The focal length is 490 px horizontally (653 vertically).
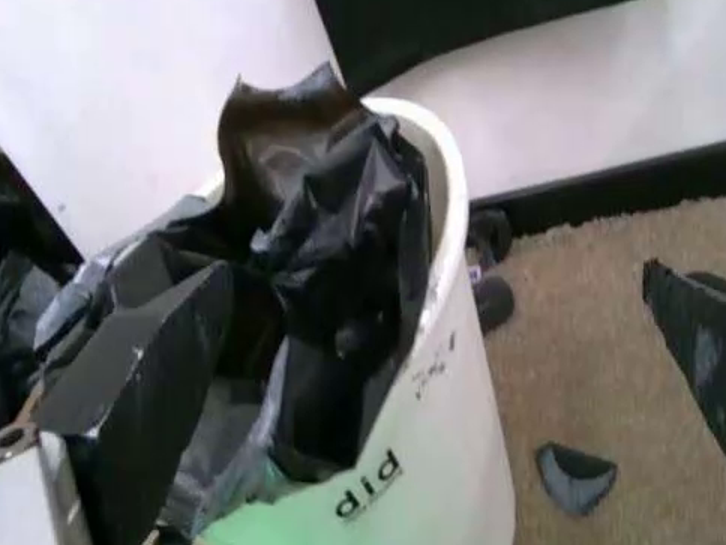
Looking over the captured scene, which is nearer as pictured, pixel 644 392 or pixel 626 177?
pixel 644 392

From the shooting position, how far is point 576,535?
0.399 m

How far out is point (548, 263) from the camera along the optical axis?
1.895 feet

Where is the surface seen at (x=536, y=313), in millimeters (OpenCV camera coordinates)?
(196, 34, 545)

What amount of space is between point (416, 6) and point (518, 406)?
31.6 cm

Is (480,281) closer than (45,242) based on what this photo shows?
Yes

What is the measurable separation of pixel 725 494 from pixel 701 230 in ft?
0.759

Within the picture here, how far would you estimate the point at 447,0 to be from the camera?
467 millimetres

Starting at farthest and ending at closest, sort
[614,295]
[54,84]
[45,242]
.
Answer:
[45,242] → [54,84] → [614,295]

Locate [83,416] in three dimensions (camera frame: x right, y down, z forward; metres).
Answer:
(-0.042, 0.016, 0.075)

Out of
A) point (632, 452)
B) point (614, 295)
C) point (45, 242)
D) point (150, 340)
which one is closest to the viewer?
point (150, 340)

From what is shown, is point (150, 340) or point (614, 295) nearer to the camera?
point (150, 340)

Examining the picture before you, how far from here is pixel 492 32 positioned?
1.552 ft

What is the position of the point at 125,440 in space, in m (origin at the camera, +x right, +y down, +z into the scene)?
(-0.038, 0.020, 0.079)

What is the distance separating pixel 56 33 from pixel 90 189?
20.4cm

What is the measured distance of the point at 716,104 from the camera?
1.574 ft

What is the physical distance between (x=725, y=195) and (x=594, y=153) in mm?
145

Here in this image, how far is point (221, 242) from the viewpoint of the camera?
0.348 m

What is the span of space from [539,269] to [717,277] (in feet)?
0.590

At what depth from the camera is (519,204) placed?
598 mm

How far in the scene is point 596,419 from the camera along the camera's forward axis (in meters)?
0.447

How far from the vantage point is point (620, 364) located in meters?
0.466

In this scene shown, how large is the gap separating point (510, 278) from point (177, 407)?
540 mm
